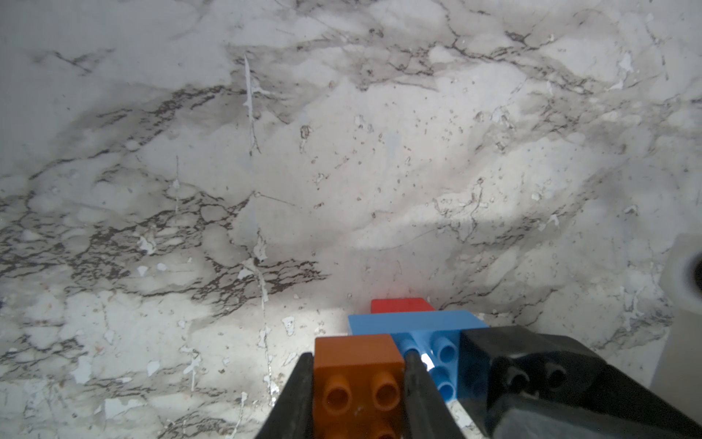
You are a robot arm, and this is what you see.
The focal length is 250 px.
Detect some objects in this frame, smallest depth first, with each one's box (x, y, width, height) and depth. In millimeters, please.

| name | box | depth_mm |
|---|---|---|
| blue toy brick | [348, 310, 139, 92] | 110 |
| red toy brick | [371, 298, 65, 16] | 137 |

